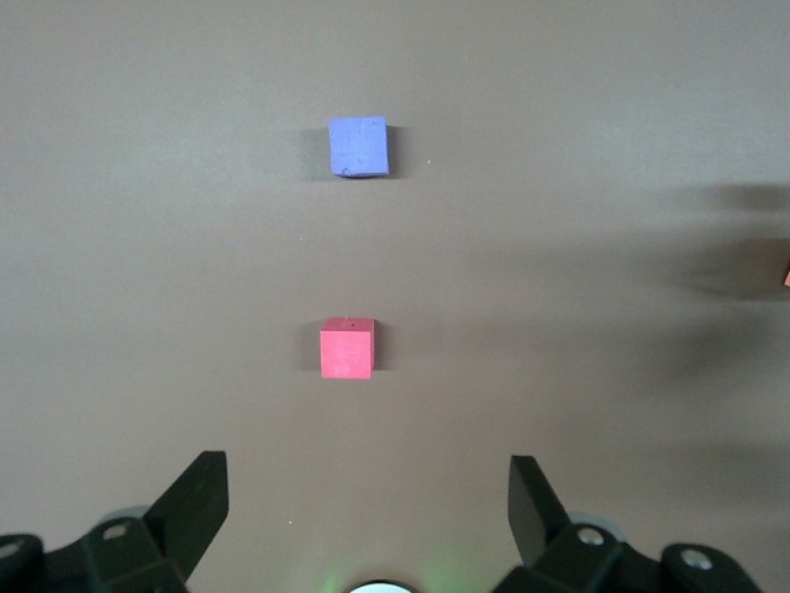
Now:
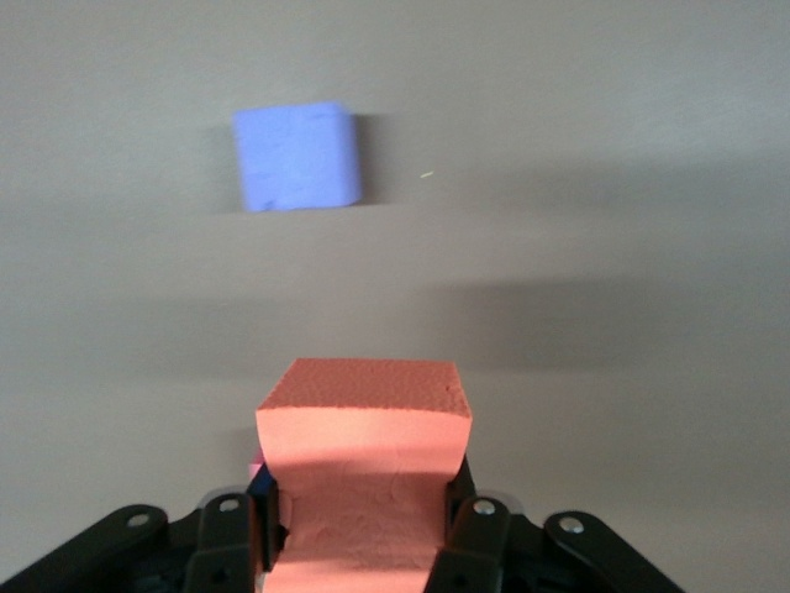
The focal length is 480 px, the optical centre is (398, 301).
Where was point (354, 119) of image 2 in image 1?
[390, 128]
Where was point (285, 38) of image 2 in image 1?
[351, 82]
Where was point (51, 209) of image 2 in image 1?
[197, 175]
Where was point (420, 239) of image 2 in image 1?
[423, 200]
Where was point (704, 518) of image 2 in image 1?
[597, 386]
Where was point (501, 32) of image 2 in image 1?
[472, 85]
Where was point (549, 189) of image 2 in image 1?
[499, 173]
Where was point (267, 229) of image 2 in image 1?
[332, 191]
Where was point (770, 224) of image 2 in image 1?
[623, 197]
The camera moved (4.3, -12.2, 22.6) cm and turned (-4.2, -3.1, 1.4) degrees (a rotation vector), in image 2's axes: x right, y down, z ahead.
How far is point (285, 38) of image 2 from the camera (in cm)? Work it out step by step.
Match in image 1: (351, 82)
Lens distortion: small
Corrected for the turn = (351, 82) rotated by (4.2, 3.1, -1.4) degrees = (370, 40)
Shift in x = 370 - 285 = 85 px
Pixels from centre = 370 - 398 = -28 px
Depth = (focal length * move right - pixels from centre * move ahead) / shift = (480 * 4.3 - (-28) * 22.6) / 85 = (2064 - (-632.8)) / 85 = 2696.8 / 85 = 31.7 cm
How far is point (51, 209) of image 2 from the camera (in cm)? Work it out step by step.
Match in image 1: (197, 175)
Lens distortion: small
Corrected for the turn = (197, 175) rotated by (4.2, 3.1, -1.4) degrees = (219, 144)
Shift in x = 219 - 51 = 168 px
Pixels from centre = 219 - 398 = -179 px
Depth = (focal length * move right - pixels from centre * move ahead) / shift = (480 * 4.3 - (-179) * 22.6) / 168 = (2064 - (-4045.4)) / 168 = 6109.4 / 168 = 36.4 cm
